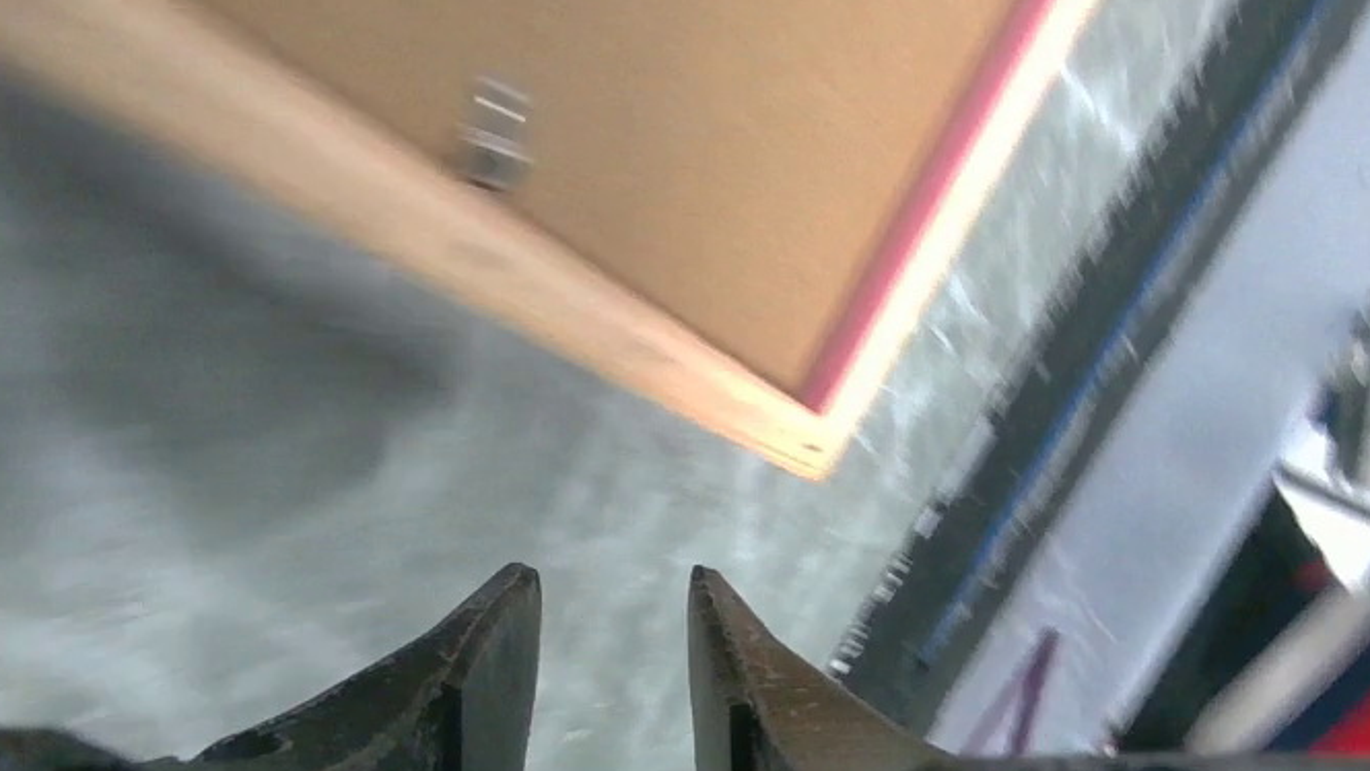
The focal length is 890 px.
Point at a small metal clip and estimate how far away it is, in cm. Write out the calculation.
Pixel: (495, 135)
Edges: (489, 188), (504, 86)
Apparent span = sqrt((504 - 489)**2 + (188 - 86)**2) = 103 px
Actual span ~ 1.6 cm
Depth = focal length * actual span / apparent span = 890 * 1.6 / 103 = 13.8 cm
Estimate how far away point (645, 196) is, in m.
0.167
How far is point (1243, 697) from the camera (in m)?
0.873
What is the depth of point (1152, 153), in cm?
32.2
